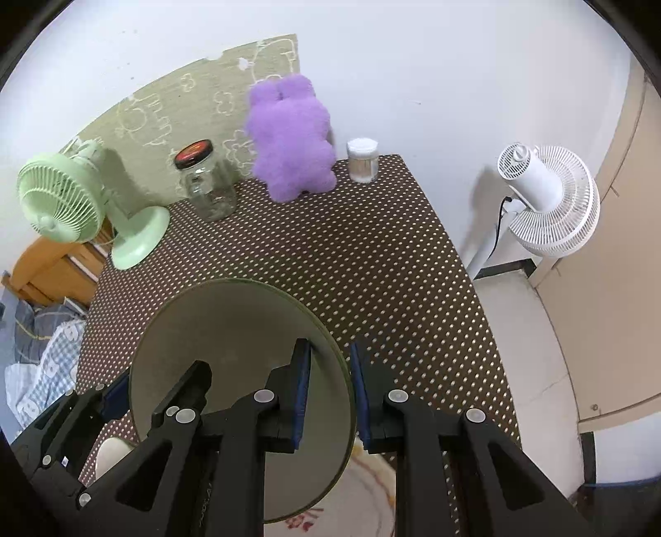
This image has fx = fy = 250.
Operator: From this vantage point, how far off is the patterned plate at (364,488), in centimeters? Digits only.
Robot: 16.4
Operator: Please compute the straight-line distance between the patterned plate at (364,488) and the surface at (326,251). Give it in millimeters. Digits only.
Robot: 295
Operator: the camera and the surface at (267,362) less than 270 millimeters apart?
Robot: yes
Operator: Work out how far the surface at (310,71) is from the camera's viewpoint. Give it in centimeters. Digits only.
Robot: 32.7
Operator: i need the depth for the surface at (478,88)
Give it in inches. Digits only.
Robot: 13.8
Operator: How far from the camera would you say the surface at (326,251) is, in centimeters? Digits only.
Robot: 35.9
